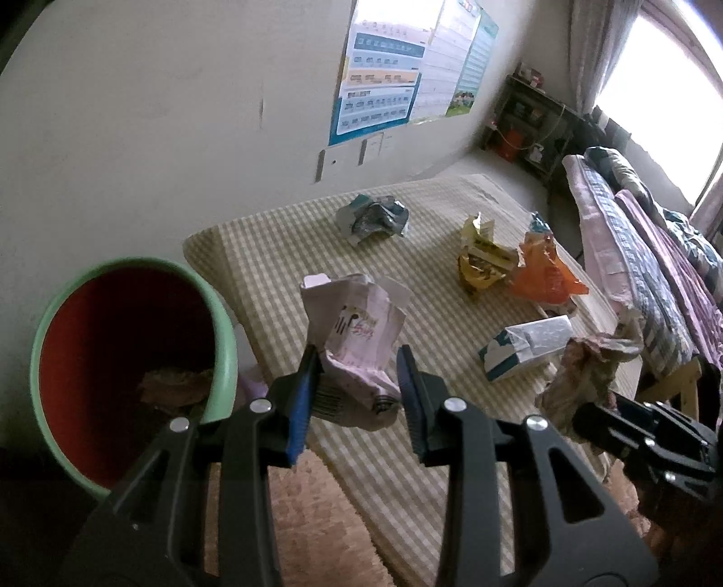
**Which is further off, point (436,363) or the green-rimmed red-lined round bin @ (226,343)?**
point (436,363)

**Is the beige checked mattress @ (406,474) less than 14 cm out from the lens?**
No

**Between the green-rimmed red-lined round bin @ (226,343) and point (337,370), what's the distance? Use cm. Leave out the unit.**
12.9

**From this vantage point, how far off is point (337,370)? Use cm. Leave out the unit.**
9.8

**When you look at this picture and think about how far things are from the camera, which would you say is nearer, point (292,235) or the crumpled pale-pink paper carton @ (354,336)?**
crumpled pale-pink paper carton @ (354,336)

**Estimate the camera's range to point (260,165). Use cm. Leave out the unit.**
47.3

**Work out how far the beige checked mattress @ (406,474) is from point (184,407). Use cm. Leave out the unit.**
30.5

